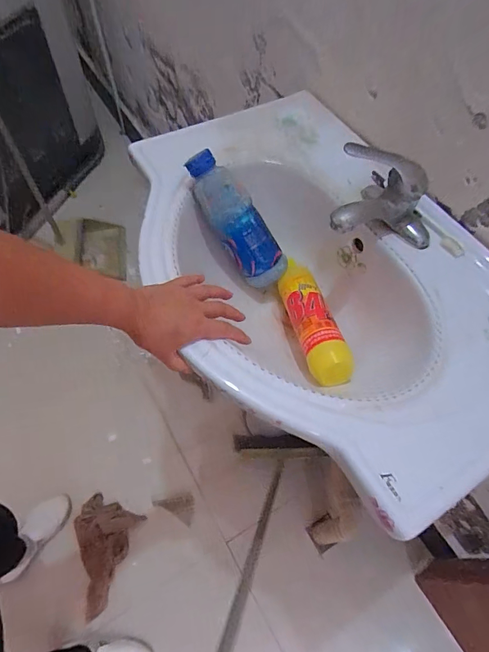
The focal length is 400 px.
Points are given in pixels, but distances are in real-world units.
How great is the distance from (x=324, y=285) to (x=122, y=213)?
160.2cm

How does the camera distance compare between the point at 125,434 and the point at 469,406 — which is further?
the point at 125,434

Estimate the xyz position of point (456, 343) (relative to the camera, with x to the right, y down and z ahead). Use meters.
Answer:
(0.262, 0.022, 0.492)

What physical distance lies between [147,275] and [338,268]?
1.016ft

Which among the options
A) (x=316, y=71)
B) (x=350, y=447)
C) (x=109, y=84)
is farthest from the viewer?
(x=109, y=84)

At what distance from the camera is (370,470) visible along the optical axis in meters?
0.399

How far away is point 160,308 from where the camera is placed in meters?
0.416

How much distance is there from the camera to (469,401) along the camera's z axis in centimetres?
44.8

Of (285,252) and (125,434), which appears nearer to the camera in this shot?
(285,252)

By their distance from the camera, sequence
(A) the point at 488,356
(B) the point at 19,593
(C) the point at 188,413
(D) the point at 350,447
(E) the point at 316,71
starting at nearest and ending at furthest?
(D) the point at 350,447 < (A) the point at 488,356 < (E) the point at 316,71 < (B) the point at 19,593 < (C) the point at 188,413

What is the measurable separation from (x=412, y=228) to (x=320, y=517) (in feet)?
3.037

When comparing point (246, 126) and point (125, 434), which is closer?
point (246, 126)

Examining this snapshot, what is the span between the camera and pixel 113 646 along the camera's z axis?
96.6 cm

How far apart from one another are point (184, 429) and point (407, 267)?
92.0 centimetres

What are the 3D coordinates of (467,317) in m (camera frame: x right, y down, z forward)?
(0.290, -0.011, 0.517)

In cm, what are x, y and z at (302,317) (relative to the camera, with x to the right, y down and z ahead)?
(8.2, -1.2, 56.9)

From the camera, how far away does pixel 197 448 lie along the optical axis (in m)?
1.230

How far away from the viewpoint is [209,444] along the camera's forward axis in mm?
1227

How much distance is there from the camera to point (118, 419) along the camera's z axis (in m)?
1.289

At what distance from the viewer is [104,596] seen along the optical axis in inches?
39.27

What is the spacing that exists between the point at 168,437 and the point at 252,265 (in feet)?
2.686

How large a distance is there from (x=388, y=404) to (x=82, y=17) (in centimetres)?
226.1

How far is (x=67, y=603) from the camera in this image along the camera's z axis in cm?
96.9
